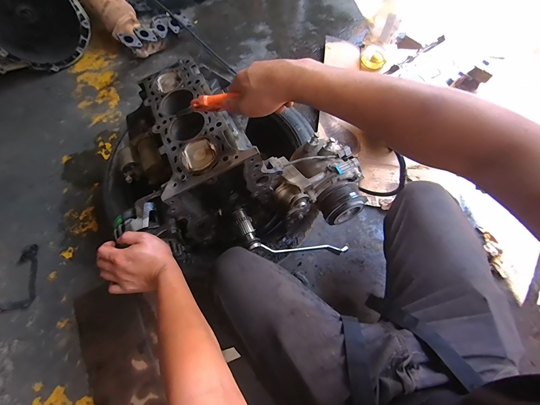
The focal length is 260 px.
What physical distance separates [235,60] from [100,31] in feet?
1.997

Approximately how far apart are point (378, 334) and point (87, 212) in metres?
0.891

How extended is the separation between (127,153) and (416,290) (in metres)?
0.751

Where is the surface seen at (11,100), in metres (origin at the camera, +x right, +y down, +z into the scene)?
(-0.986, -0.389, 1.006)

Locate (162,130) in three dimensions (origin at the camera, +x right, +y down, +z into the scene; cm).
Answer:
(-21.8, -14.6, 53.6)

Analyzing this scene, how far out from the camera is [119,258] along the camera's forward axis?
0.453 metres

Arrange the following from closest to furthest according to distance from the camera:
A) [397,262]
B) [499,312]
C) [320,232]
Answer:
[499,312] → [397,262] → [320,232]

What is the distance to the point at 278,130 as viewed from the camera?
85.4 cm

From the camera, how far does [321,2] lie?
4.291 ft

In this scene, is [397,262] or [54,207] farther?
[54,207]

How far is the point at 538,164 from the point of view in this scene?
0.775 feet

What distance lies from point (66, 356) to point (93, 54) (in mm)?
1135

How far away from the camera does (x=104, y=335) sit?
697mm

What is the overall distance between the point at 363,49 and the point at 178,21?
2.602ft

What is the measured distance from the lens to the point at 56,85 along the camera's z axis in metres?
1.053

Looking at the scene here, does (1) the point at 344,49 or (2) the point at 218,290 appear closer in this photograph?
(2) the point at 218,290

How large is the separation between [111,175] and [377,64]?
109.1 centimetres

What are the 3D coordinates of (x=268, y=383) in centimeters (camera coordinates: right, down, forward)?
(-0.2, 30.6, 44.6)

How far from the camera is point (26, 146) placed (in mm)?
950

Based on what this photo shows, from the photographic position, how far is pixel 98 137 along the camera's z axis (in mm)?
964

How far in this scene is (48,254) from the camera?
0.780 meters

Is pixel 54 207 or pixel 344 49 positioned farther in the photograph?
pixel 344 49

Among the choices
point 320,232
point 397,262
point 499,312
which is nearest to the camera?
point 499,312
